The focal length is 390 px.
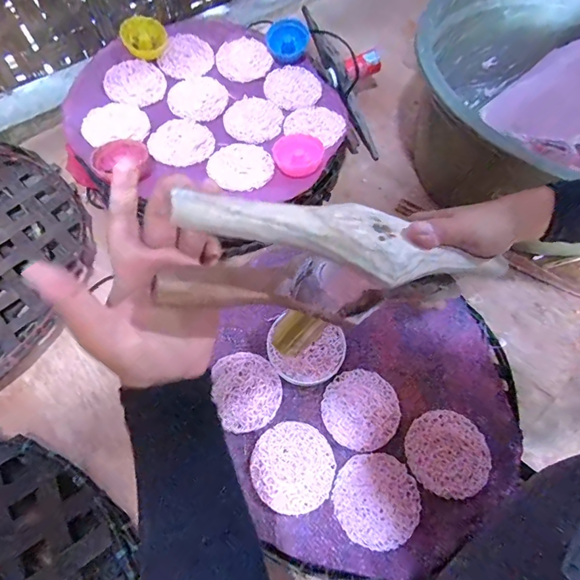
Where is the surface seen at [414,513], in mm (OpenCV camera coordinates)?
(116, 208, 364)

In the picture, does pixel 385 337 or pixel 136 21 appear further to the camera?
pixel 136 21

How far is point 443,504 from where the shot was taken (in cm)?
36.6

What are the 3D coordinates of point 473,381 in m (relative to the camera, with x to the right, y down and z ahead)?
(0.200, 0.100, 0.427)

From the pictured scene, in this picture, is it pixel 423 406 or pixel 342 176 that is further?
pixel 342 176

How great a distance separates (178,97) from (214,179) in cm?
16.1

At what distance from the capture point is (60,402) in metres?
0.424

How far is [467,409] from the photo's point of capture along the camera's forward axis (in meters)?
0.411

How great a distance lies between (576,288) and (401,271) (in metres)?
0.366

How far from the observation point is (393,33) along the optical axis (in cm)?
74.5

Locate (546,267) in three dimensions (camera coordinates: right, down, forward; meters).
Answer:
(0.331, -0.029, 0.503)

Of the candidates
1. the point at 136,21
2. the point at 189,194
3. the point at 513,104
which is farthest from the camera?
the point at 513,104

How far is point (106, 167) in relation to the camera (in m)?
0.453

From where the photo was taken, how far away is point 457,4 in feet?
1.817

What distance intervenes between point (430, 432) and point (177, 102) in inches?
20.18

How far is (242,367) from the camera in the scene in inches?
16.59

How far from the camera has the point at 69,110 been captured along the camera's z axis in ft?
1.629

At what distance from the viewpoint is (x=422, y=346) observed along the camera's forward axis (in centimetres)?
44.5

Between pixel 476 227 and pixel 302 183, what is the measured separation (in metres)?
0.238

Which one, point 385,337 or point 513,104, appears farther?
point 513,104

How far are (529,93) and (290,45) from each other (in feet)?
1.181

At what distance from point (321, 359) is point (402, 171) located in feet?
1.085

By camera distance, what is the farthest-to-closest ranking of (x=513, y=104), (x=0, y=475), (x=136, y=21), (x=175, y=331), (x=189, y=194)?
1. (x=513, y=104)
2. (x=136, y=21)
3. (x=0, y=475)
4. (x=175, y=331)
5. (x=189, y=194)
